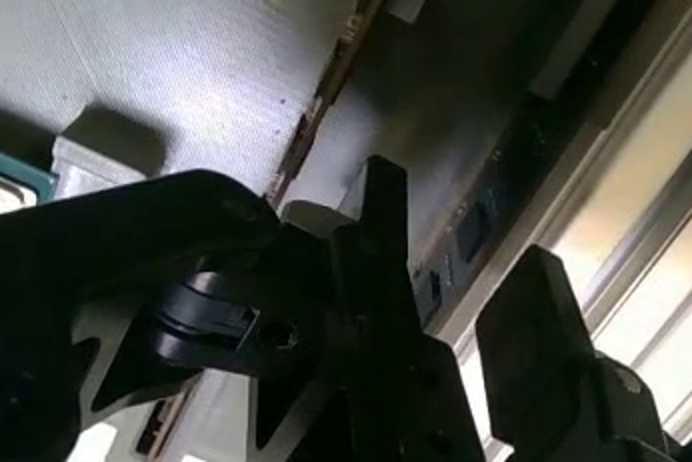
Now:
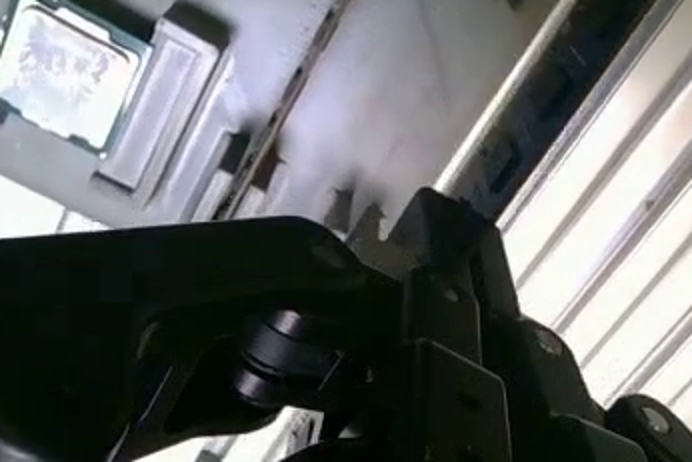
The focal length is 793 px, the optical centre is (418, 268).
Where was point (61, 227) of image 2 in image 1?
out of view
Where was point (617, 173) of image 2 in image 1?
out of view
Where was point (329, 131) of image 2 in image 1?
hidden
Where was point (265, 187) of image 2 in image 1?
hidden
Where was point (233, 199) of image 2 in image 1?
hidden
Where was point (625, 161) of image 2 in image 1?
out of view
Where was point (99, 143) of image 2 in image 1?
out of view
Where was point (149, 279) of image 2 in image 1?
on the gripper
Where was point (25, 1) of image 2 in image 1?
out of view
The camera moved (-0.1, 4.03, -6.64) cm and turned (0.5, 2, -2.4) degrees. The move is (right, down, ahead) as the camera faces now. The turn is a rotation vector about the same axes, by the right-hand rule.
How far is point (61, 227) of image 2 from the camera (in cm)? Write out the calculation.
Match in image 1: out of view, so can't triangulate
Estimated depth ≈ 25.5 cm
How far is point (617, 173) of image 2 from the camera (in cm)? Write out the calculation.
Match in image 1: out of view, so can't triangulate
Estimated depth ≈ 24.7 cm
